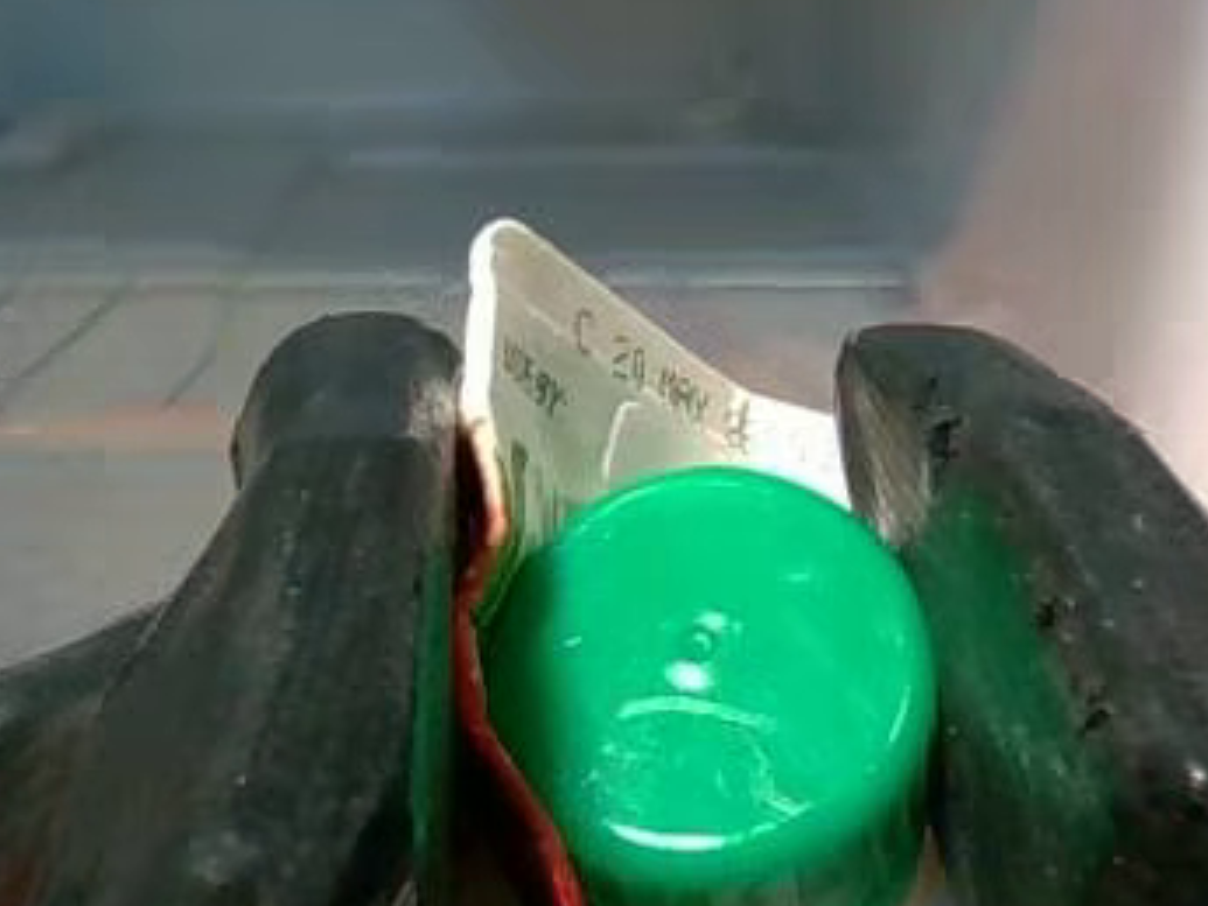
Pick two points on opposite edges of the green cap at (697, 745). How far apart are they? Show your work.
True size ≈ 2.3 cm
Edge pixels: (555, 815), (926, 634)
Size in pixels = √((926 − 555)² + (815 − 634)²) = 413 px
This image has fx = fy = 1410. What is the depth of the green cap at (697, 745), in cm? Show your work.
Distance = focal length × true size ÷ size in pixels = 1410 × 2.3 ÷ 413 = 7.9 cm
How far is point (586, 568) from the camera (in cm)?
8.4
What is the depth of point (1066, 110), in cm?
24.4
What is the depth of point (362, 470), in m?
0.076
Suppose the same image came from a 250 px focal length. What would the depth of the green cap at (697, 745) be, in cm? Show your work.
Distance = focal length × true size ÷ size in pixels = 250 × 2.3 ÷ 413 = 1.4 cm
